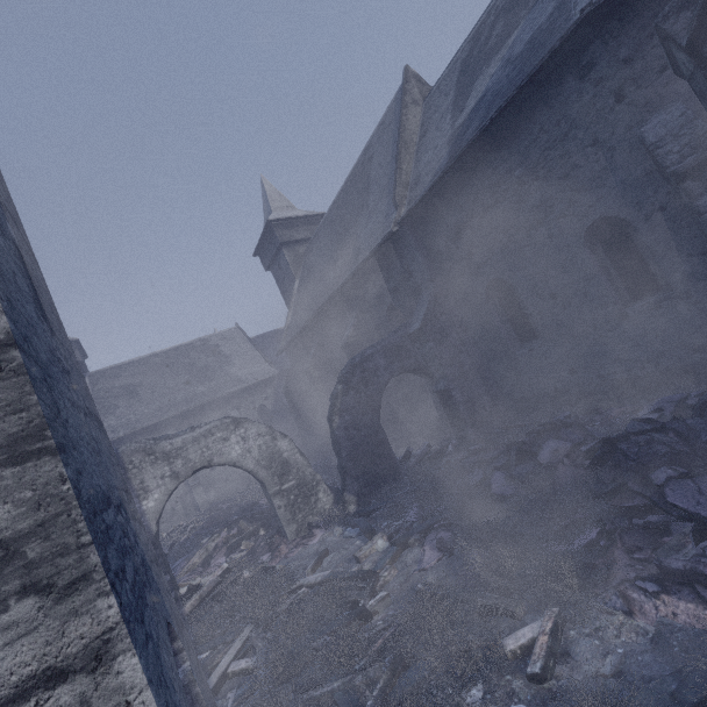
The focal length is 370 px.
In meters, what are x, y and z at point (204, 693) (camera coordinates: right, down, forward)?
(-1.54, 3.51, 3.83)

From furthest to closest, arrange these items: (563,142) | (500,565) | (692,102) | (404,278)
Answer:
(404,278) > (563,142) > (692,102) > (500,565)

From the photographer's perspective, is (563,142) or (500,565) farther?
(563,142)

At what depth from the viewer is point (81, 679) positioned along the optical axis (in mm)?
1730

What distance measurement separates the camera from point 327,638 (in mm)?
5108

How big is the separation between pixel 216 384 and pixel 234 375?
62.6 inches

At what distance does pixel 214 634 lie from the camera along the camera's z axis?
676 centimetres

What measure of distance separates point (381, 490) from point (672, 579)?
7.37m

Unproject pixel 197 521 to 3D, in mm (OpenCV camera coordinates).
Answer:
(-8712, 9350, 20668)

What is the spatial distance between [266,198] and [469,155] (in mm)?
20129

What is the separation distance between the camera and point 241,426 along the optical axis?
10.6 meters

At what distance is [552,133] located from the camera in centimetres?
795

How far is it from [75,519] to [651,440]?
6.42 metres

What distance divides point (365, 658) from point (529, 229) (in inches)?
356

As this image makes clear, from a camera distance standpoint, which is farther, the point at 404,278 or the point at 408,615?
the point at 404,278

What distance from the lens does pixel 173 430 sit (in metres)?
26.2

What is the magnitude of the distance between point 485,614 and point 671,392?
6090 mm

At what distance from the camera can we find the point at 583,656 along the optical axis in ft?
11.1

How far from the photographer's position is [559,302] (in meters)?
9.04

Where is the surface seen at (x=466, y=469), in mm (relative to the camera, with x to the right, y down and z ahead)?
(2614, 2667, 8620)

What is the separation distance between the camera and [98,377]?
28523 millimetres

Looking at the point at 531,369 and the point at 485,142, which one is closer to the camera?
the point at 485,142

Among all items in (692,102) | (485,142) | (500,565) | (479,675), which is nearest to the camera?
(479,675)
